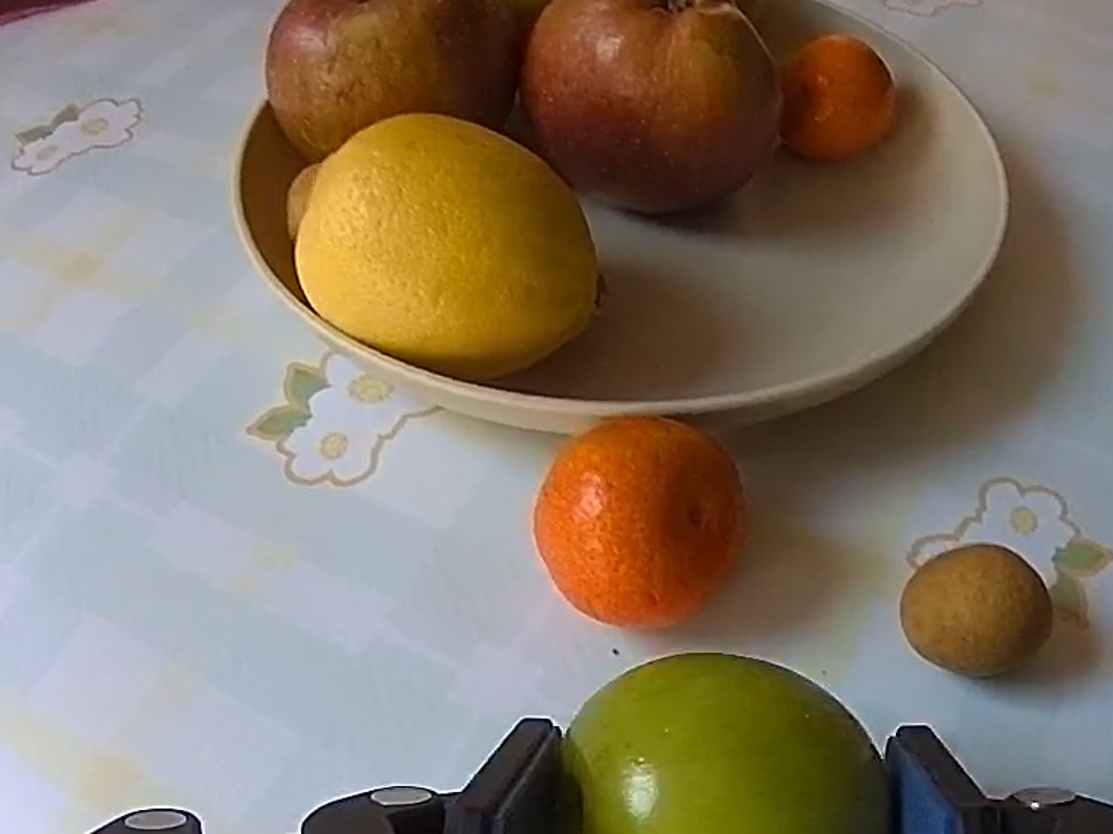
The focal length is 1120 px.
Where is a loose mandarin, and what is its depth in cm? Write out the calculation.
Location: (640, 517)
Edges: (532, 523), (748, 523)
Size in pixels = 748 - 532 = 216 px
Actual size ≈ 3.9 cm
Depth = focal length * actual size / size in pixels = 1120 * 3.9 / 216 = 20.2 cm
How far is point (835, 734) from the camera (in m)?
0.141
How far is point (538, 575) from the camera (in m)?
0.218
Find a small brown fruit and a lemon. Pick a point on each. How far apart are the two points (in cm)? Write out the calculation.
Small brown fruit: at (977, 610), depth ≈ 19.7 cm
Lemon: at (441, 246), depth ≈ 20.7 cm
Gap in the image plane ≈ 12.0 cm
Depth gap = 20.7 - 19.7 = 1.0 cm
Straight-line distance = sqrt(gap in the image plane^2 + depth gap^2) = sqrt(12.0^2 + 1.0^2) = 12.0 cm
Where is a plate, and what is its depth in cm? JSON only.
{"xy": [862, 306], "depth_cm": 26.5}
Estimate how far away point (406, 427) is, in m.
0.238
